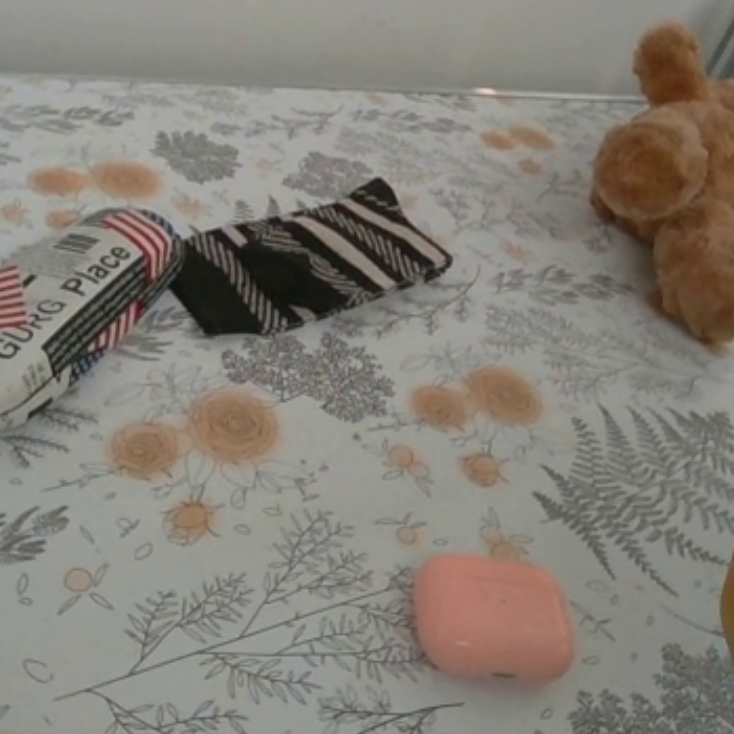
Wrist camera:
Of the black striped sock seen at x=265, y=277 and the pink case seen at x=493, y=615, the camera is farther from the black striped sock.
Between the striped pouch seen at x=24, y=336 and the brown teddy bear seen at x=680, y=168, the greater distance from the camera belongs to the brown teddy bear.
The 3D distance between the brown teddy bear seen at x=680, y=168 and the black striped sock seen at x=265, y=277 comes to 0.246 m.
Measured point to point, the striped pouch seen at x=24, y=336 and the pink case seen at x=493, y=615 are 0.210 m apart.
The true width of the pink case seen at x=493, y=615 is 0.058 m.
